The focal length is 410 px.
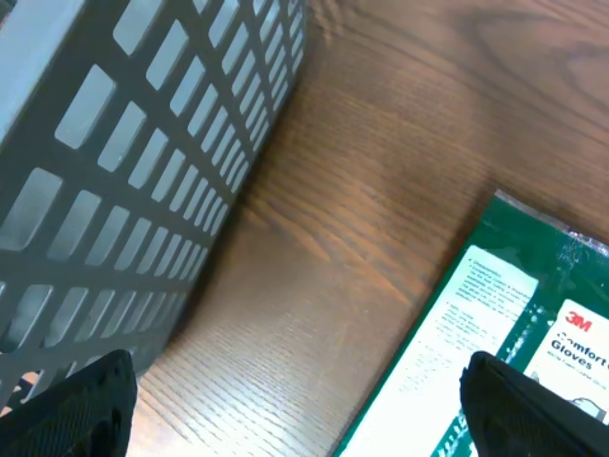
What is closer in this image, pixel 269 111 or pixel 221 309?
pixel 269 111

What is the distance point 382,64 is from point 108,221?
297mm

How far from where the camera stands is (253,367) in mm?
334

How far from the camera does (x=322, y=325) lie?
0.34 metres

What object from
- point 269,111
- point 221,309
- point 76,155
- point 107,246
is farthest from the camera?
point 221,309

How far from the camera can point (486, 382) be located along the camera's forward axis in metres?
0.08

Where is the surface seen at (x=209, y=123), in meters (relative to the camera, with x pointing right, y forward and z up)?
(-0.052, 0.225, 0.058)

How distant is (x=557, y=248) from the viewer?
0.952 feet

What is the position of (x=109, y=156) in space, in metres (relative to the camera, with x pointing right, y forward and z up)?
(-0.074, 0.154, 0.027)

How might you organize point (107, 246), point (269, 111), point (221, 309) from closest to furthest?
point (107, 246), point (269, 111), point (221, 309)

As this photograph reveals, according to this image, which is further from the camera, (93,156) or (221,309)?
(221,309)

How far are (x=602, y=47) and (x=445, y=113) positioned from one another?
14.6 cm

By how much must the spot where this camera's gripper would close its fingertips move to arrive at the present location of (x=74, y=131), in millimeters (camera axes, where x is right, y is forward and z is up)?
(-72, 38, 66)

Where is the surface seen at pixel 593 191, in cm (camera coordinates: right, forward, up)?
(23.3, 33.5, 3.0)

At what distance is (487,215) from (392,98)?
0.14 m

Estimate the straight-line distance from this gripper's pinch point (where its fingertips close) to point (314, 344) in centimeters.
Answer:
24.5

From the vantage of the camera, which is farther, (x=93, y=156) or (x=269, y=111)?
(x=269, y=111)

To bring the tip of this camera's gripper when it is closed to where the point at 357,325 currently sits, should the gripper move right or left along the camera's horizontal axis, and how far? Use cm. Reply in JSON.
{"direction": "right", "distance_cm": 4.5}

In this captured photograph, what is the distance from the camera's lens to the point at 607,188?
1.098 feet

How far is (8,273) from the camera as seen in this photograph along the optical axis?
0.13 m

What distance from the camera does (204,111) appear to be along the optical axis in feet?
0.69

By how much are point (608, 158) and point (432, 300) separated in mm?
195

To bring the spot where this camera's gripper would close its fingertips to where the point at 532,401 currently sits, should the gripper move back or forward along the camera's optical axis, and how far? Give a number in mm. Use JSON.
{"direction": "back", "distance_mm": 26}

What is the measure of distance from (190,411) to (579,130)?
39.7 centimetres

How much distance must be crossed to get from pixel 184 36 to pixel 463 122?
270 millimetres

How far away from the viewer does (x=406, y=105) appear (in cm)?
36.8

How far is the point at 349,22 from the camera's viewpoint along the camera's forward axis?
393mm
